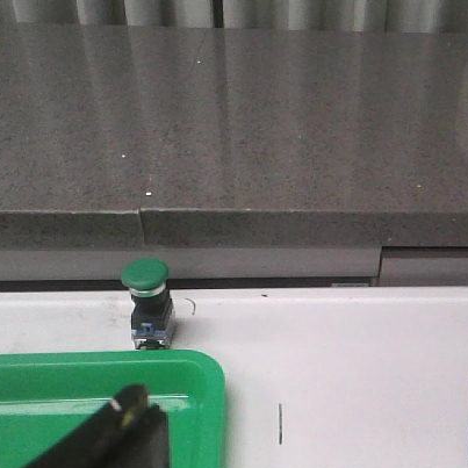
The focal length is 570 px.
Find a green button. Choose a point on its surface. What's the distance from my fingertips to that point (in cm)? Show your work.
Where the fingertips would meet: pixel (318, 422), depth ≈ 11.7 cm
Green button: pixel (146, 273), depth ≈ 47.3 cm
Forward = object depth − fingertip depth = 47.3 − 11.7 = 35.6 cm
Right of the fingertips ≈ -13.3 cm
Down from the fingertips ≈ -2.5 cm
Distance = √(forward² + right² + down²) = √(35.6² + (-13.3)² + (-2.5)²) = 38.1 cm
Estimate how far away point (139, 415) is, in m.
0.102
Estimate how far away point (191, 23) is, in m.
1.047
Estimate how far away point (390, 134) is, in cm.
67.4
